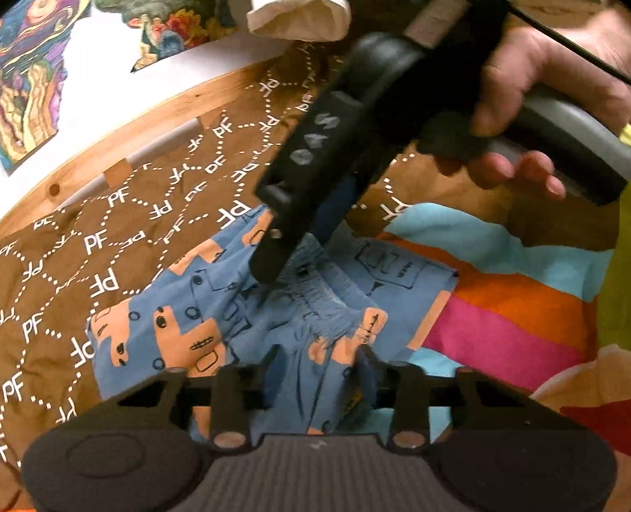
Which is more close to camera, the wooden bed rail near (152, 115) or the pants near (218, 321)?
Answer: the pants
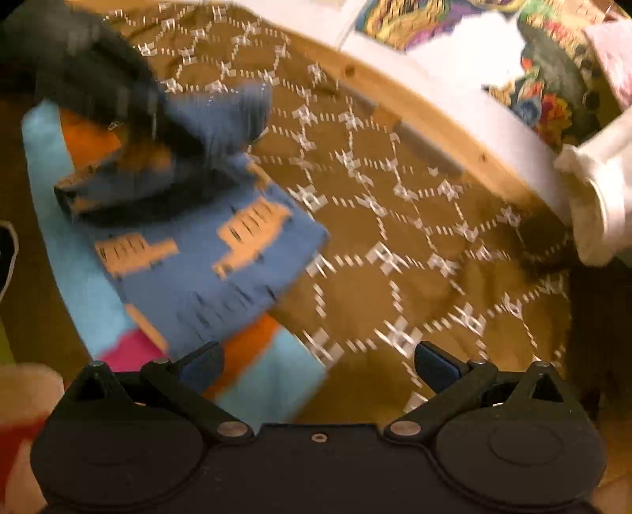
Which is more close to camera, the pants near (221, 253) or the point at (529, 197)?
Answer: the pants near (221, 253)
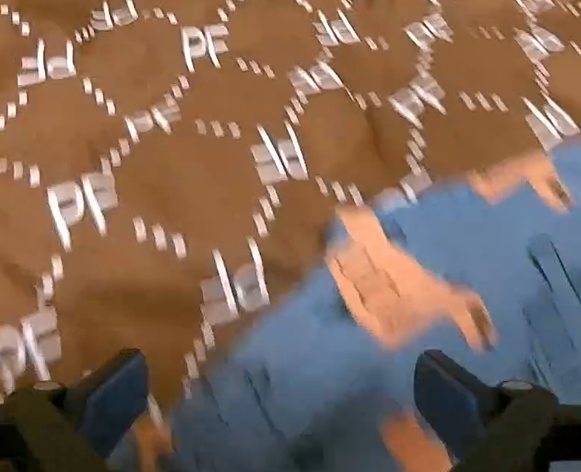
Which is more close to camera, the point at (328, 205) or the point at (5, 276)?
Answer: the point at (5, 276)
